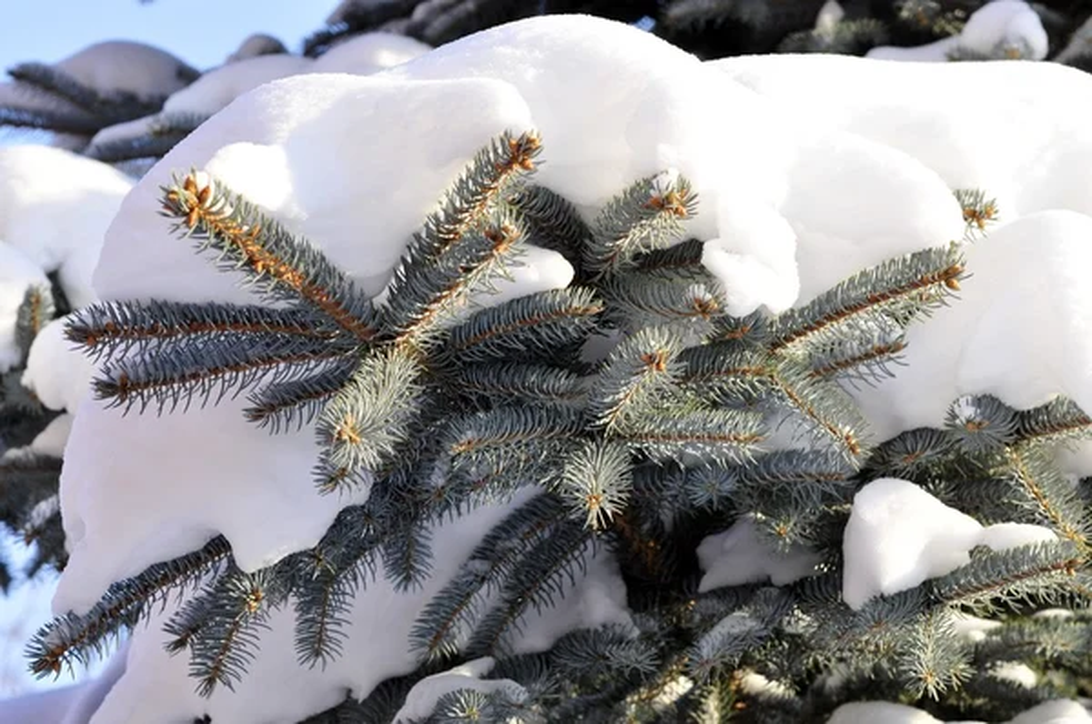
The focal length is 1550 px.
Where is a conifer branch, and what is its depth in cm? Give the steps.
Pixel: (182, 326)
Edge pixels: (66, 330), (335, 330)
Apparent size = 335 − 66 = 269 px
Real size ≈ 12.9 cm
Distance = focal length × real size / apparent size = 1550 × 12.9 / 269 = 74.3 cm
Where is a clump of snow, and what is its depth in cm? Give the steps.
Pixel: (914, 539)
Edge pixels: (843, 548), (1051, 532)
Apparent size = √((1051 − 843)² + (548 − 532)²) = 209 px
Real size ≈ 11.1 cm
Distance = focal length × real size / apparent size = 1550 × 11.1 / 209 = 82.3 cm
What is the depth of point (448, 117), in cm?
77.2
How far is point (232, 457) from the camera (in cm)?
78.1
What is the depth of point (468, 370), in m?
0.81
